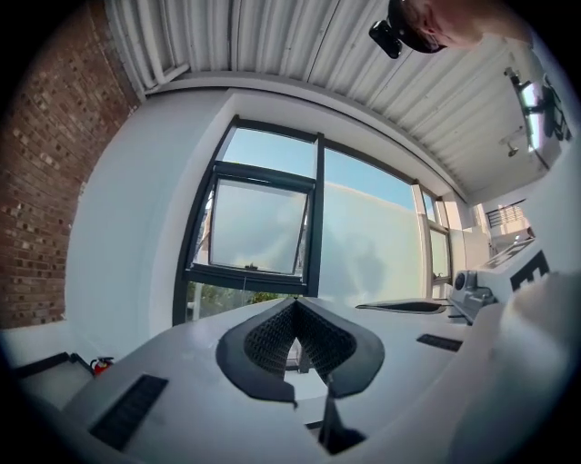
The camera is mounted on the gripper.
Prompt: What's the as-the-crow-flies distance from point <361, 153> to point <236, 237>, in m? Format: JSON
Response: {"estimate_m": 1.7}

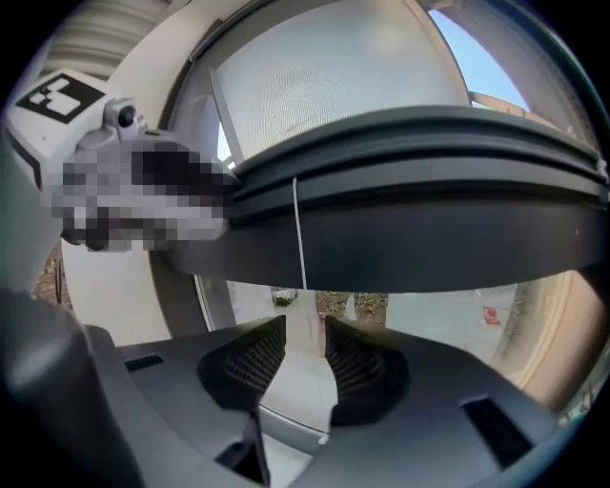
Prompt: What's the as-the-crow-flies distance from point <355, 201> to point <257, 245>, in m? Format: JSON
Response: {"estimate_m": 0.1}

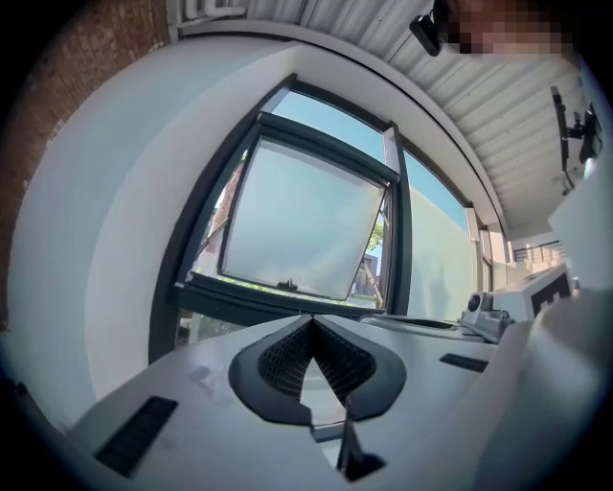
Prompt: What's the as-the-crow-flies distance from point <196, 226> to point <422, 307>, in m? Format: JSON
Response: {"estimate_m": 1.2}

